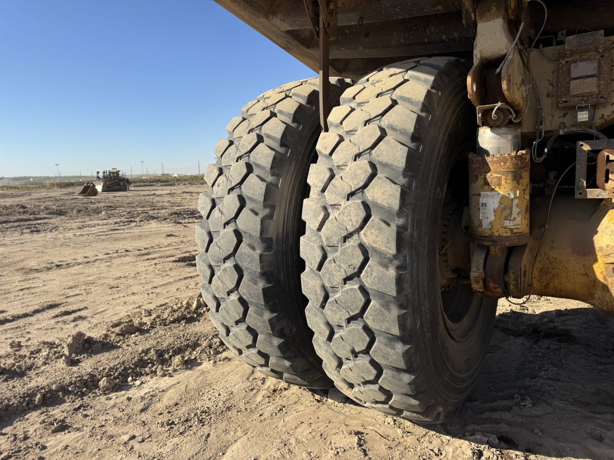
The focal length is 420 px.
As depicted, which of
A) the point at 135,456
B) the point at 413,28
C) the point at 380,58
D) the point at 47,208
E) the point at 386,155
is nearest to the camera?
the point at 386,155

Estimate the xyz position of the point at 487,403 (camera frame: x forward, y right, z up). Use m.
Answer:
(2.75, 1.18, -1.13)

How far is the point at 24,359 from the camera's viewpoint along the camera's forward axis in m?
3.50

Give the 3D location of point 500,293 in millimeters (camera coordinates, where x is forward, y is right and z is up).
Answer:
(2350, 1078, -352)

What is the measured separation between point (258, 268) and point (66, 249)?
301 inches

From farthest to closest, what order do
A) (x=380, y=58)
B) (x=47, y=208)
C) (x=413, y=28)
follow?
(x=47, y=208) > (x=380, y=58) > (x=413, y=28)

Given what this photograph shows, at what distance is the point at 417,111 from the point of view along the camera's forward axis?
198cm

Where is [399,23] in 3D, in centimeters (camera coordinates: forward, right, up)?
(277, 61, 136)

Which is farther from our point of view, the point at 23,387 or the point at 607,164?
the point at 23,387

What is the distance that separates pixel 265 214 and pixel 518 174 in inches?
52.3

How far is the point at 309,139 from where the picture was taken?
261 cm

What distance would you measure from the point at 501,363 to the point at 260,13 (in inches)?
120

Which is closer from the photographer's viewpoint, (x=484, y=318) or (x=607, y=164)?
(x=607, y=164)

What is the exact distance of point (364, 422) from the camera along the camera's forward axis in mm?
2518

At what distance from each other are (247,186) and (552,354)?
2729 millimetres

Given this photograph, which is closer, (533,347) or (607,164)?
(607,164)

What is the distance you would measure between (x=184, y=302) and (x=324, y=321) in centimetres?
294

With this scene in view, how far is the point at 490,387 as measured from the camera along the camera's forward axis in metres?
2.97

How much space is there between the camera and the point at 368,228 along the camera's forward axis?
73.7 inches

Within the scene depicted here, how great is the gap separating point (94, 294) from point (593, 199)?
17.8 ft

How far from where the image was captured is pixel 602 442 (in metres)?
2.26

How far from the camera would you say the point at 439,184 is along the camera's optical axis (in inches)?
82.3

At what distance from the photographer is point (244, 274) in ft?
7.82
